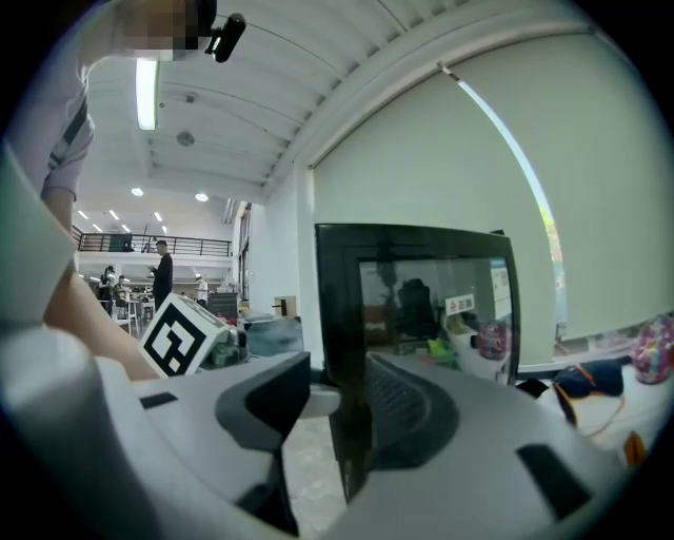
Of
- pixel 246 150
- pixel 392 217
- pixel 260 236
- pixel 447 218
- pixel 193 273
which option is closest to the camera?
pixel 447 218

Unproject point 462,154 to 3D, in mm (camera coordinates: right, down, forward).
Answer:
(711, -677, 643)

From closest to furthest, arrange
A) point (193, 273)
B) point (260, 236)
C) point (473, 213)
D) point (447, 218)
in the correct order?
point (473, 213) < point (447, 218) < point (260, 236) < point (193, 273)

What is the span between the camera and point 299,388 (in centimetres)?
9.1

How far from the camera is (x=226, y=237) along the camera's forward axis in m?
5.08

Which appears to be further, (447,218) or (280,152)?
(280,152)

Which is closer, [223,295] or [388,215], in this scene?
[388,215]

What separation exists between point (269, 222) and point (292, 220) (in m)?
0.84

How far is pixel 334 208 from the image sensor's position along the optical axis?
57.90 inches

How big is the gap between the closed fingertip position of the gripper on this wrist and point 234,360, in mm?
100

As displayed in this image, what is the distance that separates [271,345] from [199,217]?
6.03m

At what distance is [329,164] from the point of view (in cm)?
155.6

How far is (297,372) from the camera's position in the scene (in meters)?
0.09

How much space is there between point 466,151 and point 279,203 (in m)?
2.07

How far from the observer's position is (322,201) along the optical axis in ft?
5.29

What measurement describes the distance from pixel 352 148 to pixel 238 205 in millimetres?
5165

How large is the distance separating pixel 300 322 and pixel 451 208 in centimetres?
145.4

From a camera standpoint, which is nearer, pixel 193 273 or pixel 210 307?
pixel 210 307

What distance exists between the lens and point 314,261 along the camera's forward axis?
1.65 metres

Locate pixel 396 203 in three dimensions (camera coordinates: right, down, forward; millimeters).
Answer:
(392, -472, 989)

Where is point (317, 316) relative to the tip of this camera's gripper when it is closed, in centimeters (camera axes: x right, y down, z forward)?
(-20.6, 39.3, 145.9)

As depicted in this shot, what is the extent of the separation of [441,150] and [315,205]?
1338 millimetres

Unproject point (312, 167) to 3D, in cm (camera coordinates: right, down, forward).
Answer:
(-33.3, -133.7, 178.2)

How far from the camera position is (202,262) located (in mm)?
4600

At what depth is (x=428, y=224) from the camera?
0.84 meters

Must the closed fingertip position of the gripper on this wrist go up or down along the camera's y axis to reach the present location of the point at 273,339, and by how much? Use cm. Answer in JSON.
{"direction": "down", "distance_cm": 50.5}

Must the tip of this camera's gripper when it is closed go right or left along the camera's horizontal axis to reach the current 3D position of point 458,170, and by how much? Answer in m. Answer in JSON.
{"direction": "right", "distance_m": 0.686}
